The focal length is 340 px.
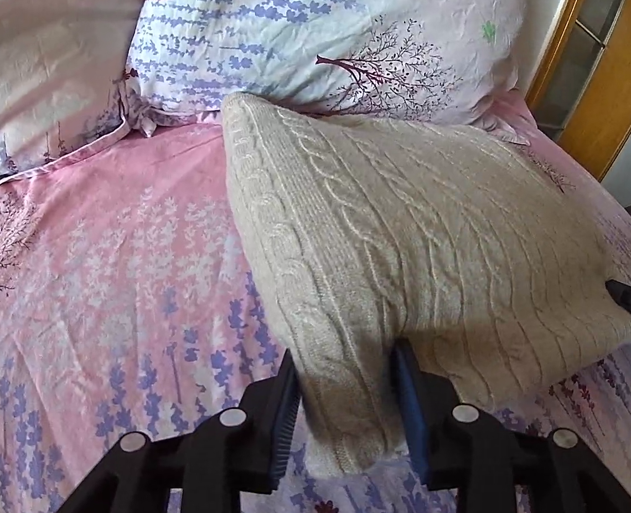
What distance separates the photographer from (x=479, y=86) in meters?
0.28

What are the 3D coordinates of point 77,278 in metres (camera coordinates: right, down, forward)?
(-0.126, 0.010, 0.147)

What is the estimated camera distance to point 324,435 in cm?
9.5

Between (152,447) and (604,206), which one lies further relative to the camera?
(604,206)

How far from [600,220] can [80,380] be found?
1.594 feet

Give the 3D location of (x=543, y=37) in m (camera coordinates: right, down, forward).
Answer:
(0.440, -0.449, 0.460)

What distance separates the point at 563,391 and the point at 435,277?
118mm

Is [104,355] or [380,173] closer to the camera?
[104,355]

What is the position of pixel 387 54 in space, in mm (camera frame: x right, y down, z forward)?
(56, -170, 244)

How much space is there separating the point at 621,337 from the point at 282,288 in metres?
0.20

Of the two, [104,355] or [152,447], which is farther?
[104,355]

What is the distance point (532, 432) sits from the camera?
128 mm

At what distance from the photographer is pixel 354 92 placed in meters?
0.27

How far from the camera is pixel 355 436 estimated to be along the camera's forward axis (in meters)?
0.10

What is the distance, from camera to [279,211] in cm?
13.9

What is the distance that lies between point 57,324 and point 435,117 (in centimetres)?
34.4

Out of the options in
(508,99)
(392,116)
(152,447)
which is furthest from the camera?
(508,99)

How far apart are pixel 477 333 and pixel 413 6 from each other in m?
0.26

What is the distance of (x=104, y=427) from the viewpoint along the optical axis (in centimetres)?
10.3

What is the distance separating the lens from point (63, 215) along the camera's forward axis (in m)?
0.17

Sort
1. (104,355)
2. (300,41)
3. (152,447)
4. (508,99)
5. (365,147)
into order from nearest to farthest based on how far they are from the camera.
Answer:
(152,447) → (104,355) → (365,147) → (300,41) → (508,99)

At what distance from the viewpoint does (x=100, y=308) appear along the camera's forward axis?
0.14 m

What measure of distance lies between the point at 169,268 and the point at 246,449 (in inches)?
4.57
